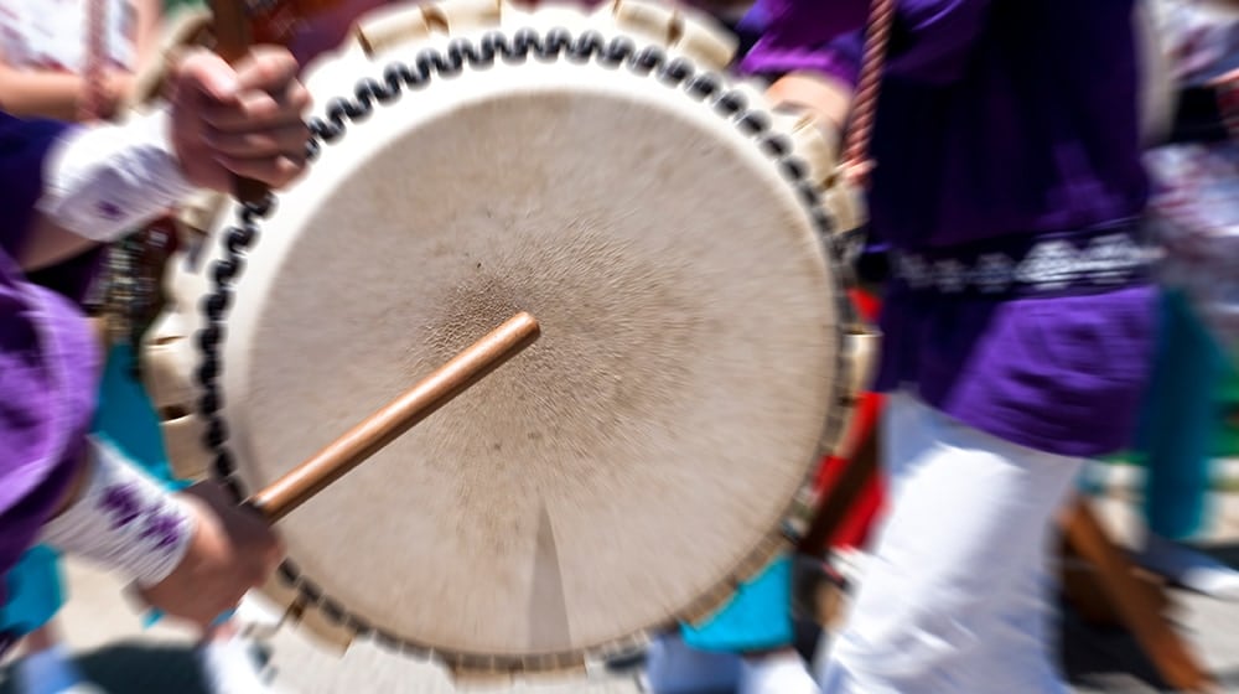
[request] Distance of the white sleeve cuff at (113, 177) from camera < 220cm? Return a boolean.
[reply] true
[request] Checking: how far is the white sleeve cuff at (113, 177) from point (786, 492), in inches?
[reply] 25.3in
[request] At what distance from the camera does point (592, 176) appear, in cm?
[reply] 134.6cm
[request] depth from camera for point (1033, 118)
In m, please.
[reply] 1.389m
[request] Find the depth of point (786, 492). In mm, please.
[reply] 1444mm
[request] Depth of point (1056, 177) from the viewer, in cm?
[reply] 137.9cm
